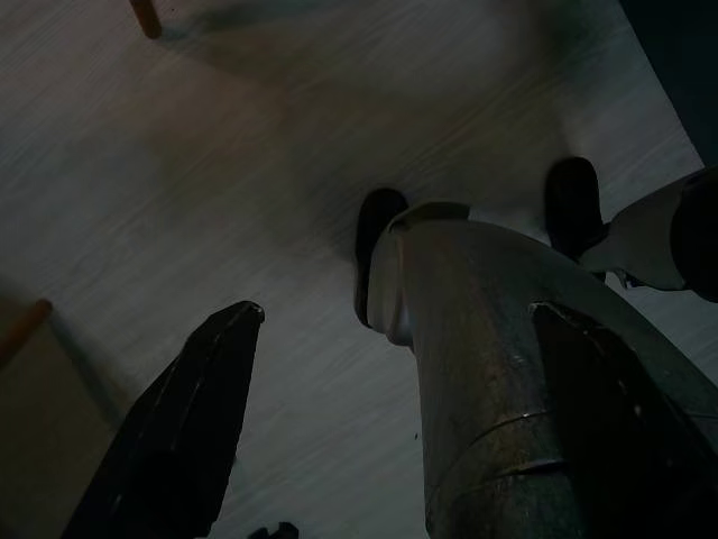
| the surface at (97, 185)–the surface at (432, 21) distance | 46.8 centimeters |
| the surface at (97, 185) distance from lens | 57.8 centimeters |
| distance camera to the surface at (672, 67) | 55.1 centimeters |
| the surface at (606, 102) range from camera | 58.2 centimeters |
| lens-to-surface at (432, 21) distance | 55.1 centimeters |
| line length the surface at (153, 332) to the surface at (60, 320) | 12.4 centimeters |
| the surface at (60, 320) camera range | 61.3 centimeters |
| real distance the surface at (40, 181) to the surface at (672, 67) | 80.0 centimeters |
